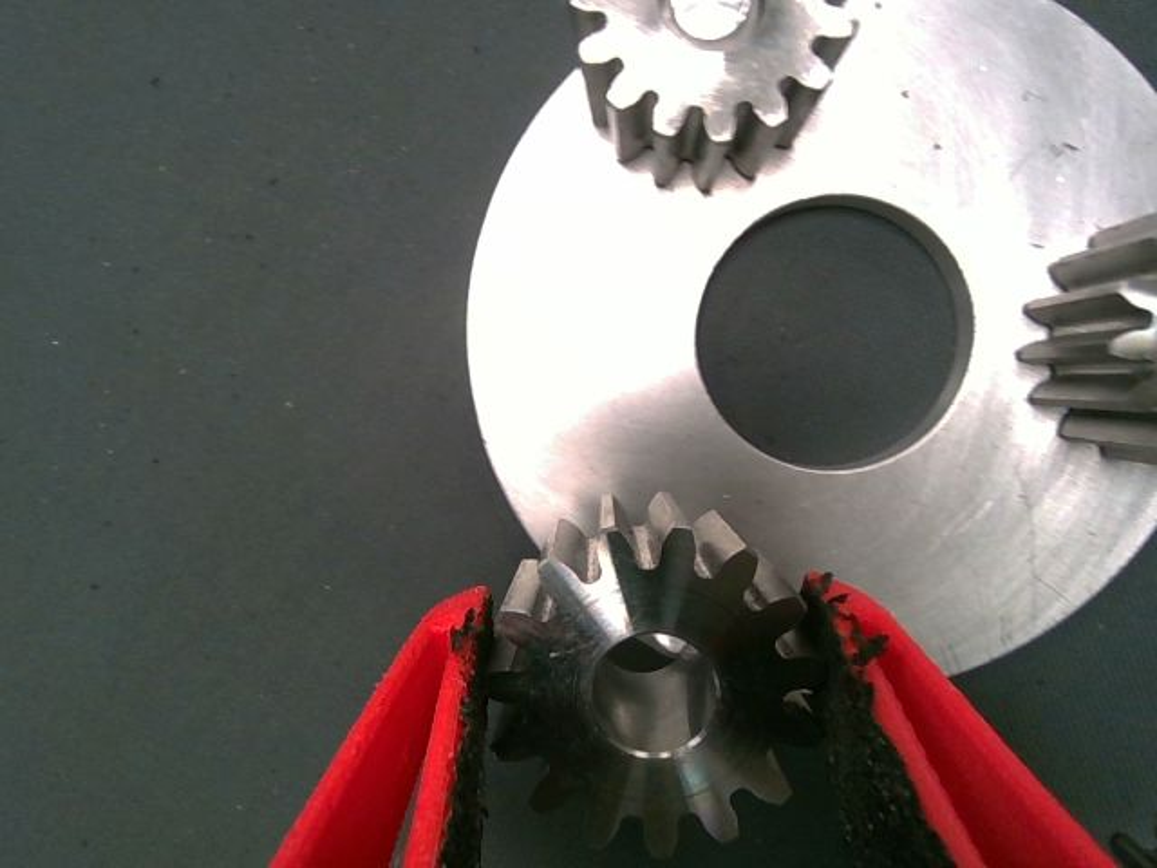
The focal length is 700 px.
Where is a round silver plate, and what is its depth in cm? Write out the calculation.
Pixel: (597, 416)
Opposite edges: (469, 337), (1040, 337)
Size in pixels = 1040 - 469 = 571 px
True size ≈ 10.5 cm
Distance from the camera = focal length · true size / size in pixels = 700 · 10.5 / 571 = 12.9 cm
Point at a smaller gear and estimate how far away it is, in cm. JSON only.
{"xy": [651, 695], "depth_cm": 9.4}
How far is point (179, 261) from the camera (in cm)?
14.3
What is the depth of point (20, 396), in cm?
14.7
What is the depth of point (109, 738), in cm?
15.1
